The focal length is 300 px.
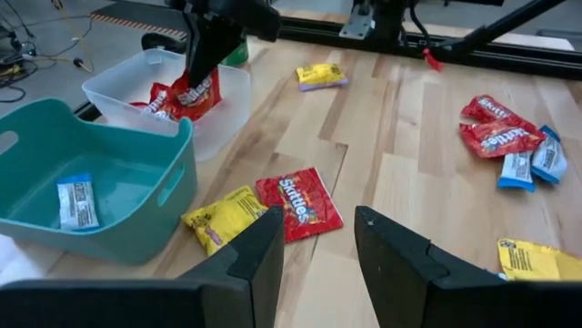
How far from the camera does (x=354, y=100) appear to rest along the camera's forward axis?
0.45 m

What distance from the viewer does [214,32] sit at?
0.31 meters

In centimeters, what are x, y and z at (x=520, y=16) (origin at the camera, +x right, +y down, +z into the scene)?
(35.7, -23.5, 45.8)

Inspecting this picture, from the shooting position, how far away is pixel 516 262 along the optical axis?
0.852 ft

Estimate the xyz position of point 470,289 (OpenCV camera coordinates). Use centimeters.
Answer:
(2.8, 1.9, 4.6)

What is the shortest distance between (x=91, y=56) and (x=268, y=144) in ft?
9.22

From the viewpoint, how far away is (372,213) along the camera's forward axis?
0.10 metres

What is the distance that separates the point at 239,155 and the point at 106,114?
175mm

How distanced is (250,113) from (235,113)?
0.06 m

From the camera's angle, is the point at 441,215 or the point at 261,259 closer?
the point at 261,259

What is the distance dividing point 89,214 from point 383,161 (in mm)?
324

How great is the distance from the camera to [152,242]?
25.7cm

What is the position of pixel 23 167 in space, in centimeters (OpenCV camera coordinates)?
(-29.0, 0.0, 31.2)

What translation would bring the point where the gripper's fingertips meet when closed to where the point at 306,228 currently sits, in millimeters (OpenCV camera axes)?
(3, 42, 183)

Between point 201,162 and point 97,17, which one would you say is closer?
point 201,162

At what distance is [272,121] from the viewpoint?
0.42 metres

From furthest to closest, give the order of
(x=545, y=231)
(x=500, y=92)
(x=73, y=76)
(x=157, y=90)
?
(x=73, y=76), (x=500, y=92), (x=157, y=90), (x=545, y=231)

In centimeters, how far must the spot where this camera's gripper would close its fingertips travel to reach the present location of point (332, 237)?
18.8

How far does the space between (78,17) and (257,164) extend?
3.84 metres

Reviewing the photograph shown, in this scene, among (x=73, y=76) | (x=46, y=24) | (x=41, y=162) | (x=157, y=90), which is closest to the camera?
(x=41, y=162)

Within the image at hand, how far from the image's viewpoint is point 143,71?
43.5 centimetres

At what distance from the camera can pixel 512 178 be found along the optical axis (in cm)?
32.2

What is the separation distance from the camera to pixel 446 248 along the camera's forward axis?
0.916 feet

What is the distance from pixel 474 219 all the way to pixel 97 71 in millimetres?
2725

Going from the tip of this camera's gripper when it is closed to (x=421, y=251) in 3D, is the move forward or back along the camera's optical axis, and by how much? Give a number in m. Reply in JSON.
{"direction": "back", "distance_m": 0.040}

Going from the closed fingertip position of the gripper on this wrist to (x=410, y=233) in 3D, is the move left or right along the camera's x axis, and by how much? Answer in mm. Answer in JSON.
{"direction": "right", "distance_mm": 22}
